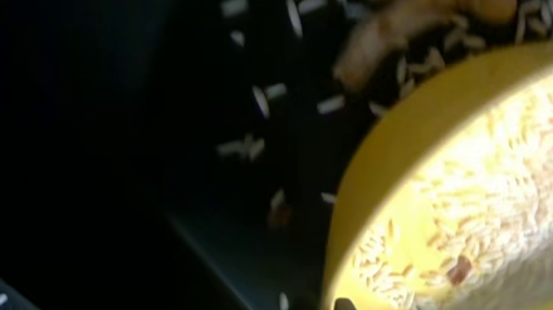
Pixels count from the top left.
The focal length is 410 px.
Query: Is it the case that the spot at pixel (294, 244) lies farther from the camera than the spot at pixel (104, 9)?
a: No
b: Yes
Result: b
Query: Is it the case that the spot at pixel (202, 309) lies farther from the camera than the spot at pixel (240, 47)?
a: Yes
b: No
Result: a
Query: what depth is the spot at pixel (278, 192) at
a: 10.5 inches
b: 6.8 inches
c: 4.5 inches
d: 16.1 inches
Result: c
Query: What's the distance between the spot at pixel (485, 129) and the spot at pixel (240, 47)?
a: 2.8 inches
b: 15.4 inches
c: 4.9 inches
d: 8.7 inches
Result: a
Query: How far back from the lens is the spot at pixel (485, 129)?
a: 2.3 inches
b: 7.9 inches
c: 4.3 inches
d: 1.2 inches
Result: c
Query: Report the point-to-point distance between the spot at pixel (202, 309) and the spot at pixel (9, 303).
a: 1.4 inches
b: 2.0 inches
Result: b
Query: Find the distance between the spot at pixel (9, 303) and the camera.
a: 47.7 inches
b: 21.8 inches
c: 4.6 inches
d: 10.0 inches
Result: c
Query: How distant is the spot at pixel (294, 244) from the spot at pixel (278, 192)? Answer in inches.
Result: 0.7 inches
